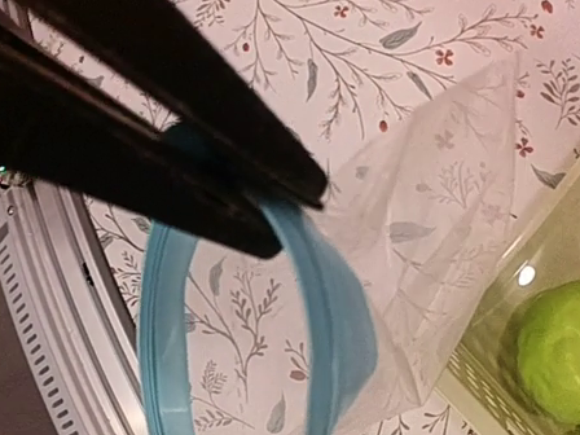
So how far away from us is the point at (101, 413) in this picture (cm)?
about 32.3 cm
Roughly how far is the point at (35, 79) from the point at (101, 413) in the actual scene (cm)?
about 36.4 cm
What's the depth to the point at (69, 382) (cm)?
about 33.8 cm
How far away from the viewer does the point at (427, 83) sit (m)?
about 0.287 m
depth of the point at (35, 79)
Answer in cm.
about 3.5 cm
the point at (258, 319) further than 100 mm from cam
yes
